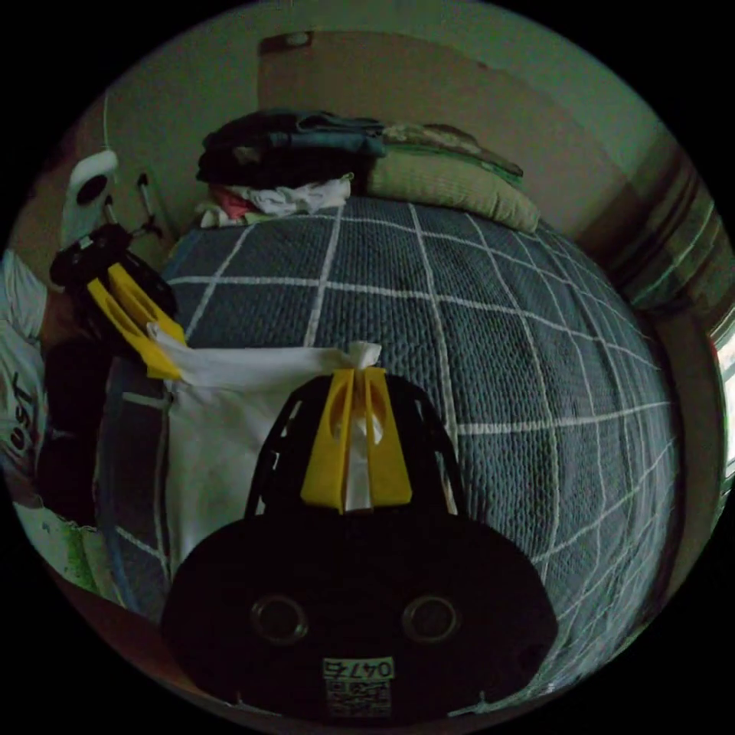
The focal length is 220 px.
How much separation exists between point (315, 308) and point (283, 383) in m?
0.10

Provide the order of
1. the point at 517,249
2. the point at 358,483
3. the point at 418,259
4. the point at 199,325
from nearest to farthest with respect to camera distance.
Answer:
the point at 358,483
the point at 199,325
the point at 418,259
the point at 517,249

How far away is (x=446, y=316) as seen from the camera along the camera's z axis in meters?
0.28

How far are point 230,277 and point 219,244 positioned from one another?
0.10 metres

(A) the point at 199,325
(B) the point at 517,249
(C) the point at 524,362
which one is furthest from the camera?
(B) the point at 517,249

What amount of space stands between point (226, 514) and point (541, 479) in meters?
0.35

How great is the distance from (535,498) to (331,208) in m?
0.58

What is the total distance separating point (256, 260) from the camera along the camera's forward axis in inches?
10.64

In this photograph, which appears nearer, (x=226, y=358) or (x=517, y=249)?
(x=226, y=358)

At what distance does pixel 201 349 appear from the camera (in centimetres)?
20.6

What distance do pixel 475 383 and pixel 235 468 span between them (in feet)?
0.89

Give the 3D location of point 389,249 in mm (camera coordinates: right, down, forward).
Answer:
(32, -202, 324)

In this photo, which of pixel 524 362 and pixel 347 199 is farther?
pixel 347 199

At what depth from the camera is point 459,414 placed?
0.730ft

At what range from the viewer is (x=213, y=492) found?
0.15m

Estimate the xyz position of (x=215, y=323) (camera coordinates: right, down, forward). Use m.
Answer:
(-0.190, -0.060, 0.222)

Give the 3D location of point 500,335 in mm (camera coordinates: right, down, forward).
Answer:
(191, -53, 281)

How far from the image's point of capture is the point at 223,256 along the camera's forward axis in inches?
10.48

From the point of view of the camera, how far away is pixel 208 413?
183mm

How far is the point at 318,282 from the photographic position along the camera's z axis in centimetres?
27.0

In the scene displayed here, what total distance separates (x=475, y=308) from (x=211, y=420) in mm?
369

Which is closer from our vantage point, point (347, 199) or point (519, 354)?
point (519, 354)

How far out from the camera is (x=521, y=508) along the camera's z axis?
18.5 centimetres
